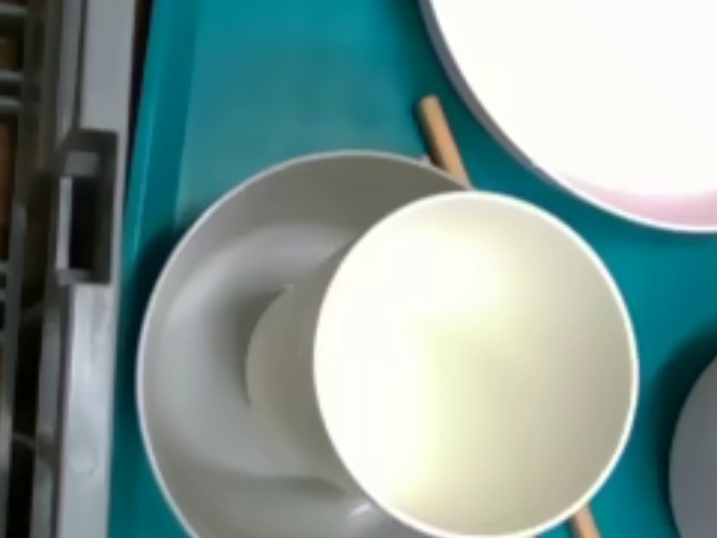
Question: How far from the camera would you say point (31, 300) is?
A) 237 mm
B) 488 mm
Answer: A) 237 mm

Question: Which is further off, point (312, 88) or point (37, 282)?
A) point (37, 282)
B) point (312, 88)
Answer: B) point (312, 88)

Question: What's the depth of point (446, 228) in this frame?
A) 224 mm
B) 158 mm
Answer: A) 224 mm

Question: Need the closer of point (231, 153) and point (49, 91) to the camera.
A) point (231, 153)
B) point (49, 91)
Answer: B) point (49, 91)

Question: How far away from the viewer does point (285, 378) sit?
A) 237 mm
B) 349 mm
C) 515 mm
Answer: A) 237 mm

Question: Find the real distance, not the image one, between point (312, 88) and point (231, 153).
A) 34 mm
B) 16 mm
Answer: A) 34 mm

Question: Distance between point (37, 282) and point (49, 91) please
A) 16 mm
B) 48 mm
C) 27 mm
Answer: B) 48 mm

